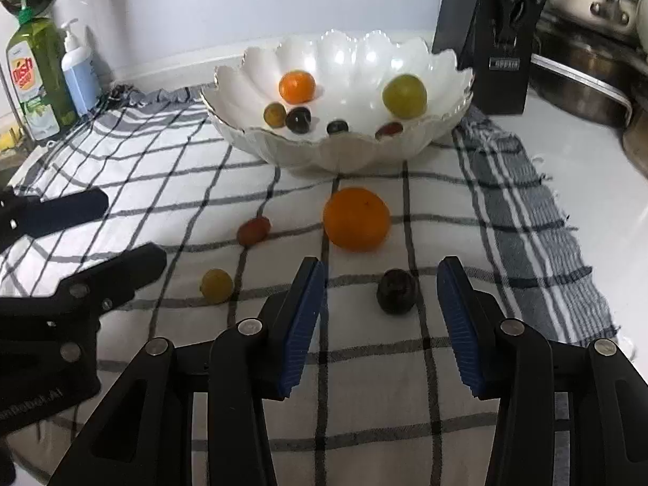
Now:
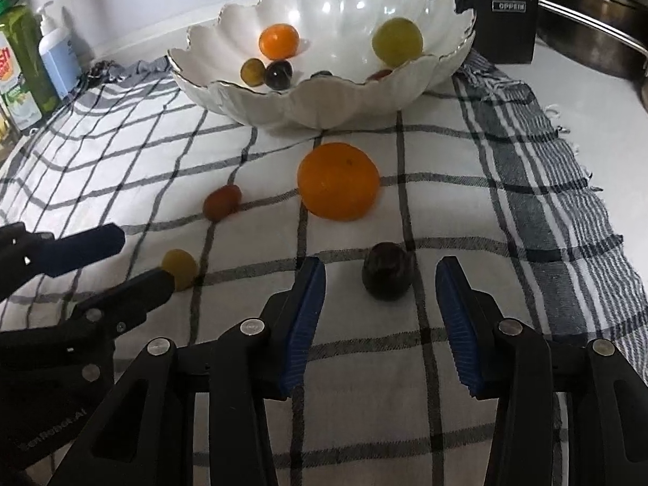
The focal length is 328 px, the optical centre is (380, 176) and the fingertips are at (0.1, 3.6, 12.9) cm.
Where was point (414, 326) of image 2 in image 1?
[417, 335]
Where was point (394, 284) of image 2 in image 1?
[402, 302]
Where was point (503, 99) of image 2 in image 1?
[495, 150]
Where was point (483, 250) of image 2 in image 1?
[473, 278]
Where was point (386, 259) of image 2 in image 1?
[396, 282]
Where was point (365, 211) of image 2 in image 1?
[378, 244]
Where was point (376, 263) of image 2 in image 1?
[388, 286]
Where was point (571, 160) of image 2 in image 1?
[551, 204]
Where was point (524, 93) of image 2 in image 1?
[514, 144]
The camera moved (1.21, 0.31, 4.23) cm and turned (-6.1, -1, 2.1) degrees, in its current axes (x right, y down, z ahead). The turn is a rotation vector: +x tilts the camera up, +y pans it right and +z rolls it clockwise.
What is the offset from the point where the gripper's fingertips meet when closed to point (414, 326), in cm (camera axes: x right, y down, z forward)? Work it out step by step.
In image 1: (417, 335)
Lens distortion: too large to triangulate
Depth by eye ~ 14.4 cm
Right of the camera ~ 1.6 cm
Down from the camera ~ 7.2 cm
Offset = (right, down, depth) - fingertips = (1.6, 7.2, 14.4) - (0.1, 3.6, 12.9) = (1.5, 3.6, 1.5) cm
Is that point where the fingertips would close? no
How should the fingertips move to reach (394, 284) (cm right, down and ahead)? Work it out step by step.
In image 1: (402, 302)
Lens distortion: too large to triangulate
Depth by eye ~ 14.6 cm
Right of the camera ~ 0.7 cm
Down from the camera ~ 5.0 cm
Offset = (right, down, depth) - fingertips = (0.7, 5.0, 14.6) - (0.1, 3.6, 12.9) = (0.6, 1.4, 1.7) cm
Is that point where the fingertips would close? maybe
